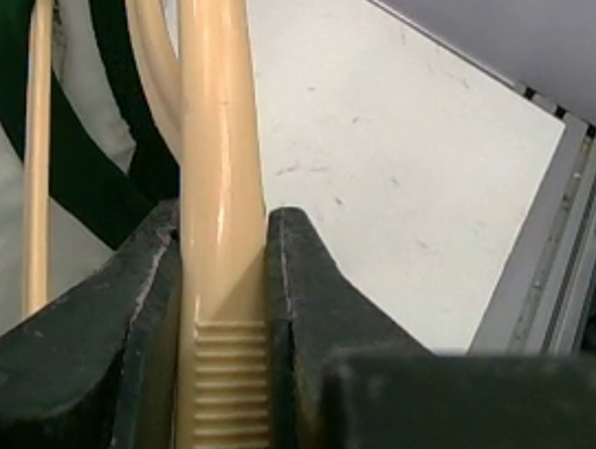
- Which lies at a shorter distance from the camera: pixel (271,31) or pixel (258,258)?
Options: pixel (258,258) | pixel (271,31)
- pixel (258,258)
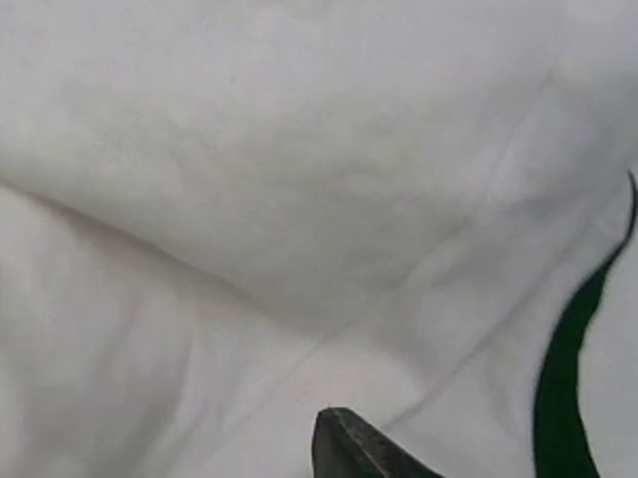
- Which lies at a shorter distance from the camera: pixel (387,165) or pixel (487,389)?
Options: pixel (487,389) | pixel (387,165)
- pixel (387,165)
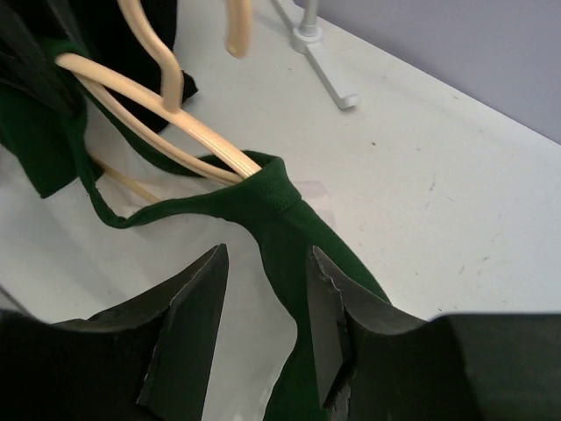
- Which lies at a shorter distance from the camera: pixel (213,314) or pixel (59,169)?
Options: pixel (213,314) | pixel (59,169)
- pixel (213,314)
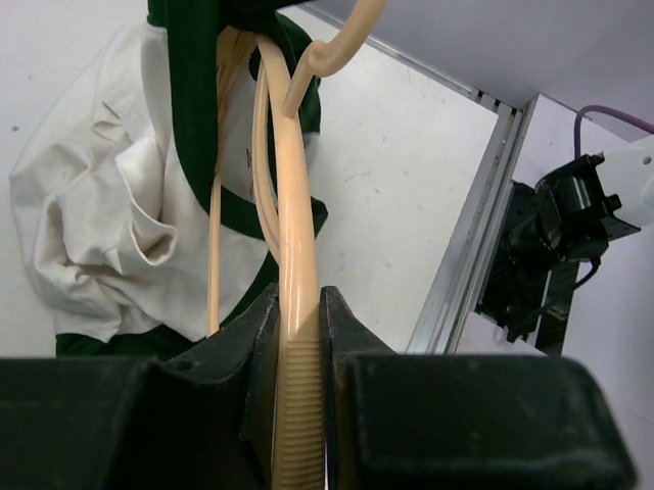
- Which lies at a shorter distance from the camera: pixel (358,175) or pixel (258,43)?
Options: pixel (258,43) | pixel (358,175)
- pixel (258,43)
